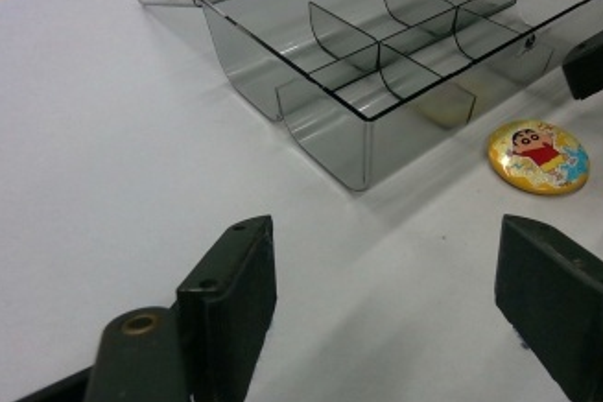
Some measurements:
Exceeds 0.097 m in width: the round cartoon badge? Format: JSON
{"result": false}
